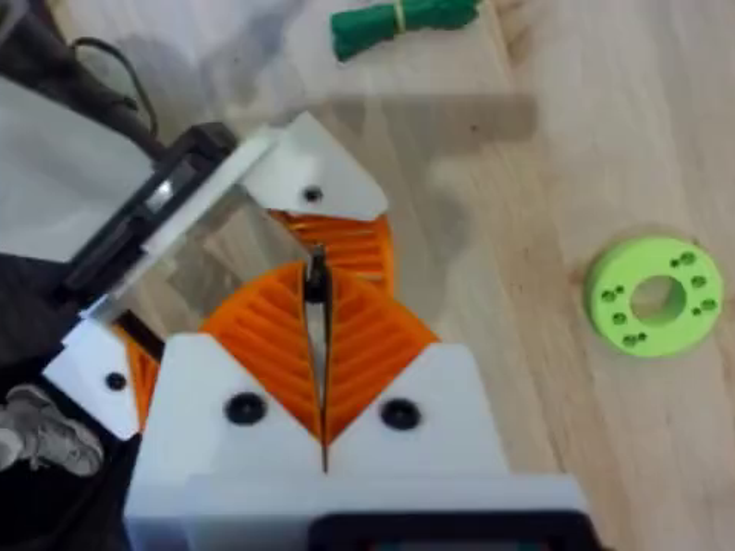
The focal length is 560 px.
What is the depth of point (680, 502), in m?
0.459
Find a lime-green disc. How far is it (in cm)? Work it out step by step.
Location: (653, 335)
Endpoints: (585, 296), (721, 296)
Apparent span = 721 - 585 = 136 px
Physical span ≈ 9.2 cm
Depth = focal length × physical span / apparent span = 560 × 9.2 / 136 = 37.9 cm
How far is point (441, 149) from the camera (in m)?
0.400
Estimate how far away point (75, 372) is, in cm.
26.0
